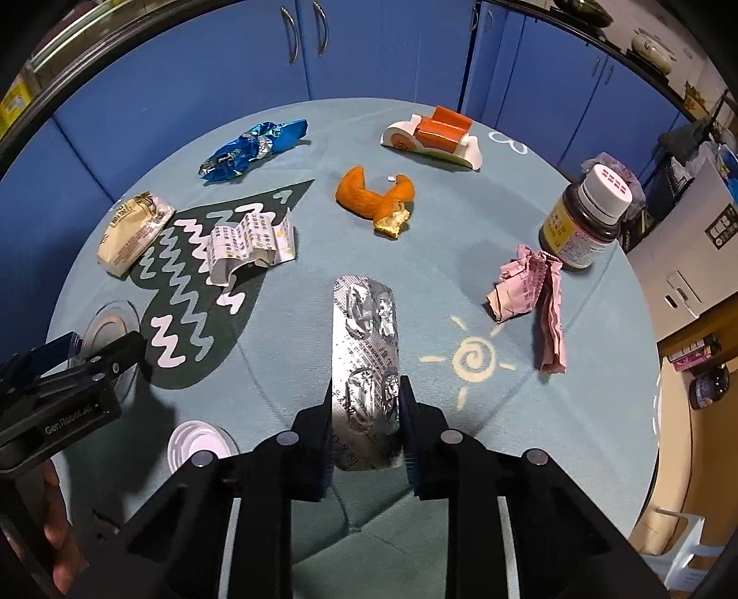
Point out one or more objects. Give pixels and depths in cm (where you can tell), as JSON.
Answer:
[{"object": "white cap", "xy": [199, 445]}, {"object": "silver blister pack", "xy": [365, 332], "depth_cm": 10.5}]

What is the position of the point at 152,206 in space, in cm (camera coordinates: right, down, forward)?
(-17.5, -8.7, 16.9)

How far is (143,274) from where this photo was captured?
0.161 m

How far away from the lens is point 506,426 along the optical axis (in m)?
0.119

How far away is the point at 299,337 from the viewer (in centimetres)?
14.0

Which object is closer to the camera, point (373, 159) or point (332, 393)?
point (332, 393)

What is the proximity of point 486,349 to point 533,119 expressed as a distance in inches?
56.20

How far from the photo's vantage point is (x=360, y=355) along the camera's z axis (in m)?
0.102

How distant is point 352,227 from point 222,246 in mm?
78

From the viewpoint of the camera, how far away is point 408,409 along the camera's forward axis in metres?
0.093

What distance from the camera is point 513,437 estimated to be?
0.117 m

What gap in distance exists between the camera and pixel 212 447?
0.116 metres

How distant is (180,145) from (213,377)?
355 millimetres

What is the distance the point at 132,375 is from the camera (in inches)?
5.15

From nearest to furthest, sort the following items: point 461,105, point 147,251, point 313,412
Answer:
point 313,412 < point 147,251 < point 461,105

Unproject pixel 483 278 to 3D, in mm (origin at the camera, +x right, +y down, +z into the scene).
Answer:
(66, -20, 152)

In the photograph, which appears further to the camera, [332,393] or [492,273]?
[492,273]

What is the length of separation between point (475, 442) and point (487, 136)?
0.883ft
